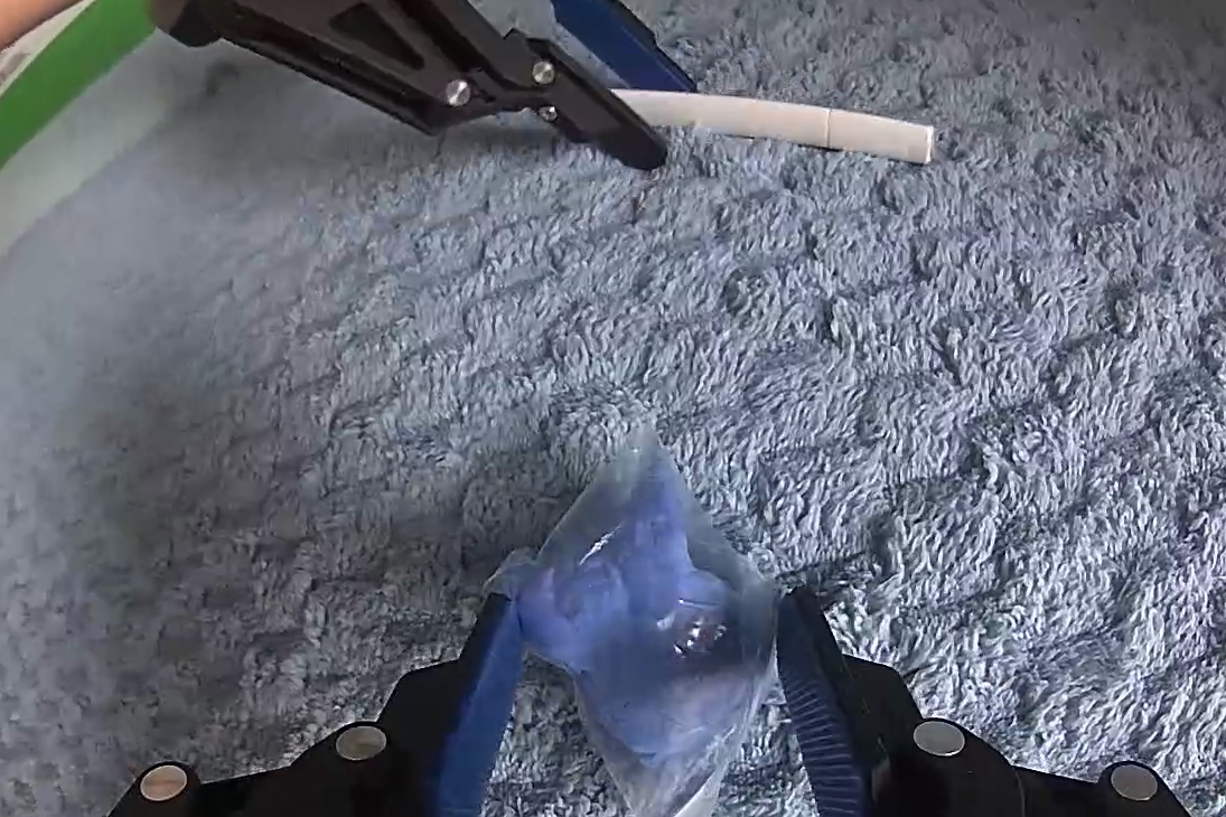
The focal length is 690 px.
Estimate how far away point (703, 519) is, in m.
0.142
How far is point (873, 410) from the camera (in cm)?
15.8
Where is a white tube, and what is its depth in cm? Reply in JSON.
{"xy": [841, 130], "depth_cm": 19.2}
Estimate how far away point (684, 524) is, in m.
0.137
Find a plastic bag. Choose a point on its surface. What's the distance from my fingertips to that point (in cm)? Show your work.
Where the fingertips would meet: pixel (655, 635), depth ≈ 12.9 cm
Plastic bag: pixel (661, 625), depth ≈ 12.9 cm
Ahead = object depth - fingertip depth = 12.9 - 12.9 = 0.0 cm
Right of the fingertips ≈ 0.1 cm
Down from the fingertips ≈ -0.2 cm
Straight-line distance = √(ahead² + right² + down²) = √(0.0² + 0.1² + (-0.2)²) = 0.2 cm
